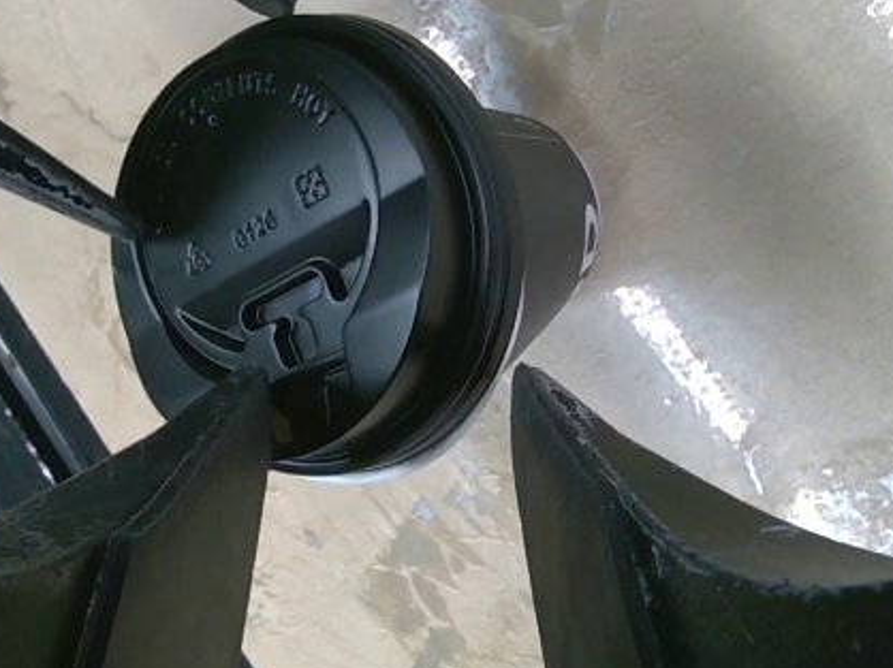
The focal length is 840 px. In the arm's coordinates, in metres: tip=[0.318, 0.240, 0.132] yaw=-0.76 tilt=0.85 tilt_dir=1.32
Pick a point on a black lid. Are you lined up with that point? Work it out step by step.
Black lid: pixel (308, 255)
Going straight down, the gripper lands at: (387, 384)
Offset right in the image ≈ -0.016 m
Offset up in the image ≈ 0.022 m
Image right, in the arm's axes = (cos(yaw), sin(yaw)) = (cos(-0.76), sin(-0.76)) = (0.725, -0.689)
Image up, in the arm's axes = (-sin(yaw), cos(yaw)) = (0.689, 0.725)
Move = offset right · image right + offset up · image up = -0.016 · (0.725, -0.689) + 0.022 · (0.689, 0.725) = (0.004, 0.027) m
Target = tip + move = (0.318, 0.240) + (0.004, 0.027) = (0.322, 0.267) m
Length of the move = √(0.004² + 0.027²) = 0.027 m
Lined up (within 0.02 m)? 0.027 ≥ 0.02, so no
